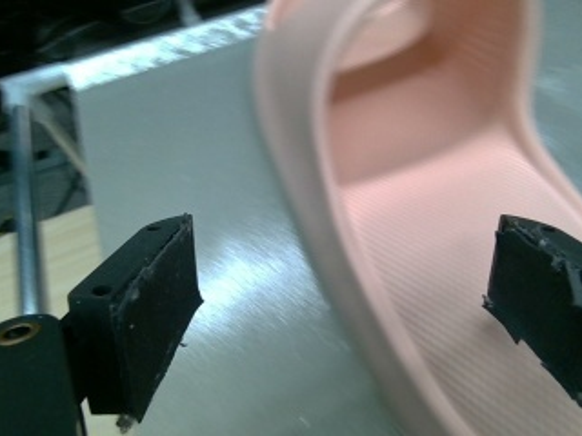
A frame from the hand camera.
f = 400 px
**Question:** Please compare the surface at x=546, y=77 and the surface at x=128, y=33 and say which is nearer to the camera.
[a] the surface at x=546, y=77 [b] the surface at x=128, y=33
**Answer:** [a]

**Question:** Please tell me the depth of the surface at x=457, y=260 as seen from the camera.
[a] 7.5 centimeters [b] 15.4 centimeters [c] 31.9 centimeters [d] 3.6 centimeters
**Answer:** [b]

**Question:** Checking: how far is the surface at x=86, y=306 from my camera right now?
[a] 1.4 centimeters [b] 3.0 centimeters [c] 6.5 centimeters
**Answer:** [c]

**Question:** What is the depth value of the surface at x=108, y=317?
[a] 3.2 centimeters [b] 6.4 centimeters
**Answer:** [b]

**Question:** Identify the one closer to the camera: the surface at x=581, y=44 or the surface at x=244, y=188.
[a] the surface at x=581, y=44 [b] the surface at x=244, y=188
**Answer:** [b]

